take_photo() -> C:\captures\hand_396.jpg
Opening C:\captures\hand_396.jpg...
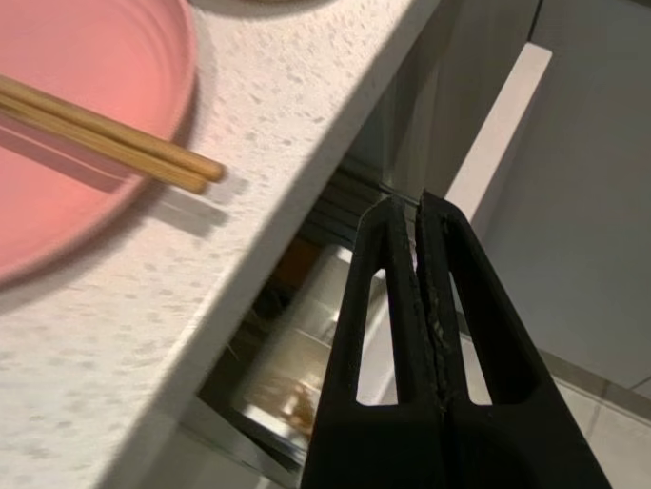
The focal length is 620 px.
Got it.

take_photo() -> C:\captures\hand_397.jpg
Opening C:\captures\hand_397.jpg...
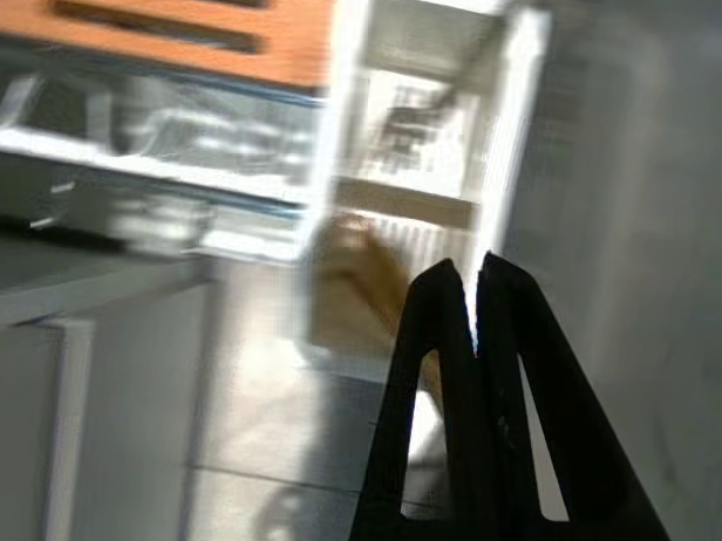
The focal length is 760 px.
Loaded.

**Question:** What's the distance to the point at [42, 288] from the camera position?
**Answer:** 46.4 cm

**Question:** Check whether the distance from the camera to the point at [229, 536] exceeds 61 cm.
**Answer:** Yes

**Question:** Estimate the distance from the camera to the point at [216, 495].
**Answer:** 96.0 cm

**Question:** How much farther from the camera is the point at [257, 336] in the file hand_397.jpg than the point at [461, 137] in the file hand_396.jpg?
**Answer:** 31.4 cm

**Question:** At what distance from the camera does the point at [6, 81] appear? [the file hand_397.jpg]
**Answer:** 40.6 cm

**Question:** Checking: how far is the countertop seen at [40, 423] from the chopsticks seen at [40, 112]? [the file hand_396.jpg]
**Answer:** 13.3 cm

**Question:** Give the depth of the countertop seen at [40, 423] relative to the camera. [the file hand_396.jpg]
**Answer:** 24.6 cm

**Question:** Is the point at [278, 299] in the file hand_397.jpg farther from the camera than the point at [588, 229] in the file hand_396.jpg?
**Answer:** Yes

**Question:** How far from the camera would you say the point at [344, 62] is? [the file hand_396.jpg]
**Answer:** 32.2 cm

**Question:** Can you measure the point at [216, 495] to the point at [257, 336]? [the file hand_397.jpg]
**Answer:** 21.7 cm

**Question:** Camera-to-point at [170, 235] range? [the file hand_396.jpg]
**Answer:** 28.0 cm

